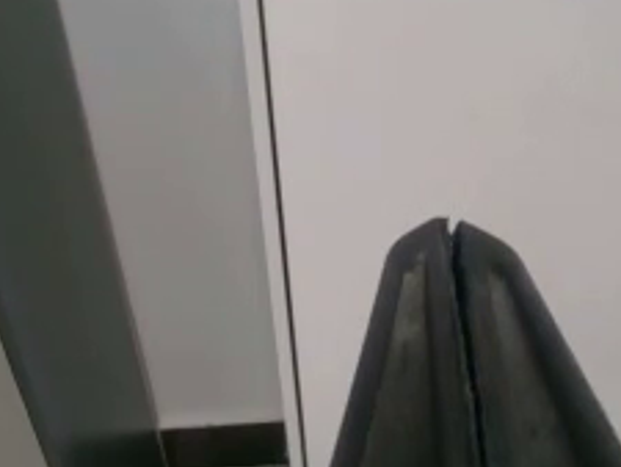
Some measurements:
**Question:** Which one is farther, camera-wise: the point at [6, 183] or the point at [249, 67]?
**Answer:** The point at [6, 183]

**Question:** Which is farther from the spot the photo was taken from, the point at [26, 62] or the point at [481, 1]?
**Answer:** The point at [26, 62]

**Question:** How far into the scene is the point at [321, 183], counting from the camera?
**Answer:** About 19.1 in

